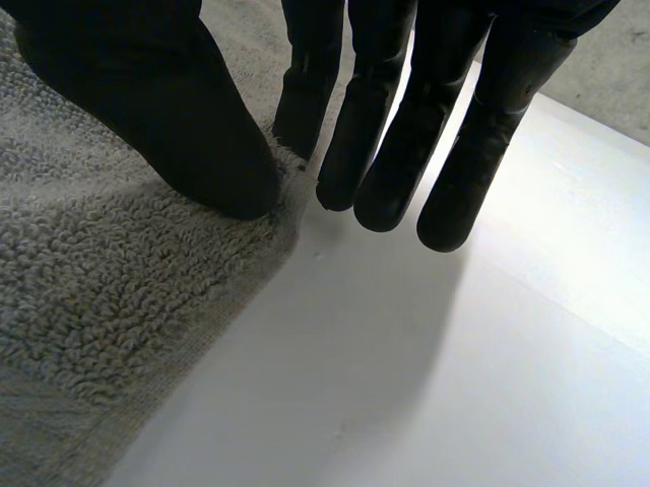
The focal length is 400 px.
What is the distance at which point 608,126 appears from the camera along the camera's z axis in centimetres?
56.5

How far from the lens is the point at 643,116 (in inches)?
21.39

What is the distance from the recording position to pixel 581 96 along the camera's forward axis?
565 millimetres

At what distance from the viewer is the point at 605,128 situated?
549mm
